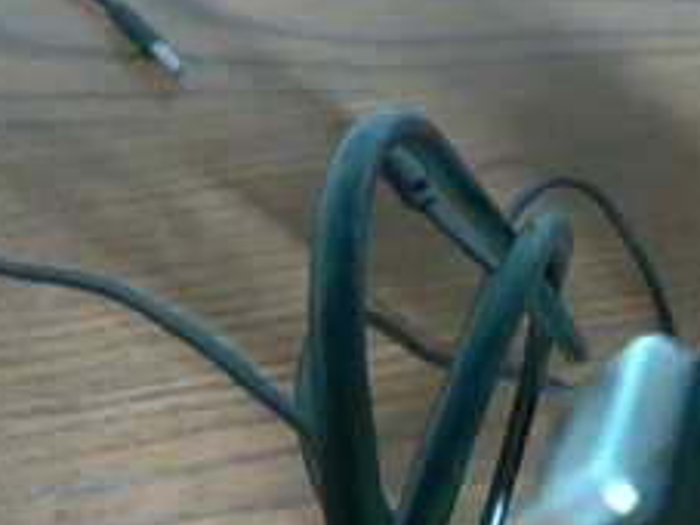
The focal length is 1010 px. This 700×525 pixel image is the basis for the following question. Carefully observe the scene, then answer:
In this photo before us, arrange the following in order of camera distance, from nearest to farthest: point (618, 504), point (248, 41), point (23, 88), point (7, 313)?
point (618, 504) < point (7, 313) < point (23, 88) < point (248, 41)

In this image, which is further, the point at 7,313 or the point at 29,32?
the point at 29,32

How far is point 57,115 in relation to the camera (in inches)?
14.24

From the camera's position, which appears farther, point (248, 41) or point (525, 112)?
point (525, 112)

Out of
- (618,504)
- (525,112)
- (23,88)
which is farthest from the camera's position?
(525,112)

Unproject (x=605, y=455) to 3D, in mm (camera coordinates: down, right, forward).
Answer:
(30, 40, 155)

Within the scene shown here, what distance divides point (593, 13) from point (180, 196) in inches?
8.33

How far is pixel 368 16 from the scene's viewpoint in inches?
16.31

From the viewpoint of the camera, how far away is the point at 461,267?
38.7 cm

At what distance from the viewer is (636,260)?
413 mm

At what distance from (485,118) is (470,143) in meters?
0.015

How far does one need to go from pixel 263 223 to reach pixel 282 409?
0.069 meters

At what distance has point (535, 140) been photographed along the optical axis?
0.418m

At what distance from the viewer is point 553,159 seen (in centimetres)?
41.7

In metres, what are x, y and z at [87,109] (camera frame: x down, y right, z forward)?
(-0.055, -0.094, 0.366)

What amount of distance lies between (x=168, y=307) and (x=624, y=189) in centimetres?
20.0

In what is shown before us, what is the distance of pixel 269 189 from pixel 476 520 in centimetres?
14.2

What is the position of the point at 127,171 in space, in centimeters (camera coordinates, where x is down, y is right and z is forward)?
(-3.3, -7.9, 36.2)

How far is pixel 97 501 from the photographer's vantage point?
0.323 meters

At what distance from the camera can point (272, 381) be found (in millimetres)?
352

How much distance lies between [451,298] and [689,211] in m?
0.123

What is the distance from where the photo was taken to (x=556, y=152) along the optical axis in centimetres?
41.9

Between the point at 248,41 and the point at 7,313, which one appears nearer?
the point at 7,313
